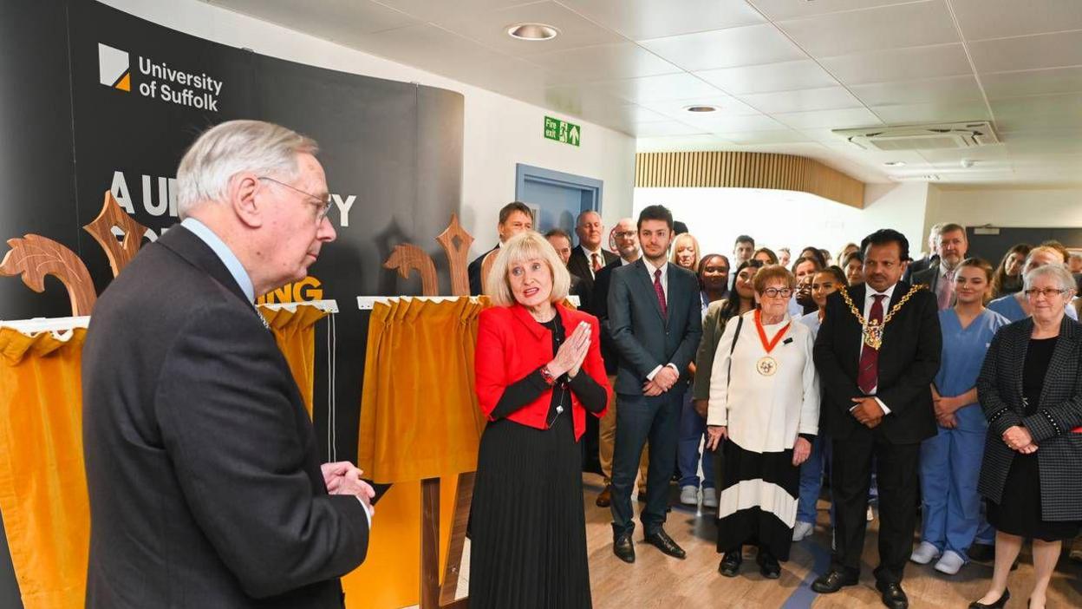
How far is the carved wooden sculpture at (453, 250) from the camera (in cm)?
243.9
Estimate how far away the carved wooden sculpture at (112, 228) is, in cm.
162.8
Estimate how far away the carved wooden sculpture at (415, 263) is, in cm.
234.0
